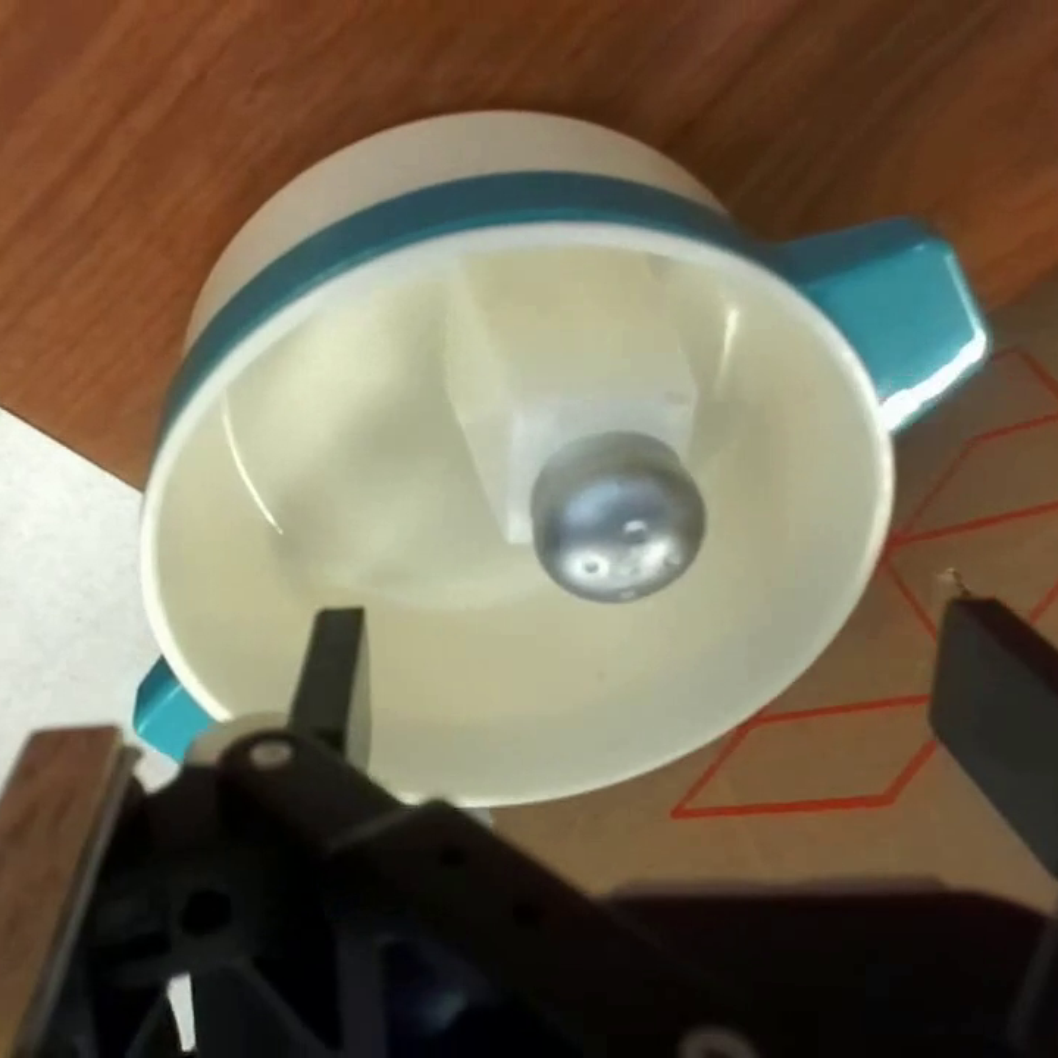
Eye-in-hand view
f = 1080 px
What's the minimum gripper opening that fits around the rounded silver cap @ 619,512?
around 25 mm
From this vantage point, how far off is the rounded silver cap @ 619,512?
around 151 mm
